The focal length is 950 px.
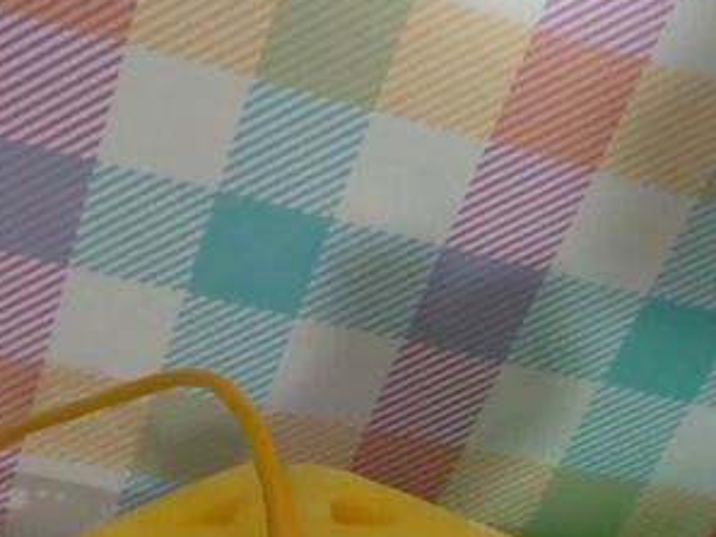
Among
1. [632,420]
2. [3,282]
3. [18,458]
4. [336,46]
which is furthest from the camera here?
[632,420]

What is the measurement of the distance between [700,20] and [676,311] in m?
0.240

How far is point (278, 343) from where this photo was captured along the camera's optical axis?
2.422 ft

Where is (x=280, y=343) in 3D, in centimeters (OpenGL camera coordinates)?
(-6.0, -5.6, -73.9)

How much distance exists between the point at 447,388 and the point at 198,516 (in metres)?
0.712

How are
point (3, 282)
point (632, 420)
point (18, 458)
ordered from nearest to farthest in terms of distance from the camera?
point (3, 282)
point (18, 458)
point (632, 420)

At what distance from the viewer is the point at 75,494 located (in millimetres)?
780

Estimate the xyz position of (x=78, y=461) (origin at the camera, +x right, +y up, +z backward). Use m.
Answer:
(-0.225, -0.154, -0.764)

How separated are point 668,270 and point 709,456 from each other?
0.202 m

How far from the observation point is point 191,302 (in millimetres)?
708

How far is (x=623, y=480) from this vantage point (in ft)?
2.841

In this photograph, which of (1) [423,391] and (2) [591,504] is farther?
(2) [591,504]

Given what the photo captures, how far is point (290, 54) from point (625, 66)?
0.774ft

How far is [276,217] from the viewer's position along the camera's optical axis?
68.4 centimetres

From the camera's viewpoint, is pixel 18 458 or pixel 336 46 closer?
pixel 336 46

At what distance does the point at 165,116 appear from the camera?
63.1cm

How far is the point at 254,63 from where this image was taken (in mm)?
623

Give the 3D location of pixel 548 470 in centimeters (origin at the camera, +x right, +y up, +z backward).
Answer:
(16.0, -17.0, -84.7)

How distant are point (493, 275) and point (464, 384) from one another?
101 millimetres

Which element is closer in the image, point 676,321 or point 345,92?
point 345,92

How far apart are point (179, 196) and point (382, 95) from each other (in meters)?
0.159

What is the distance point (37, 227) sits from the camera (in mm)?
657

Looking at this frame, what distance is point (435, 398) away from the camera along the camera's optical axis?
31.07 inches
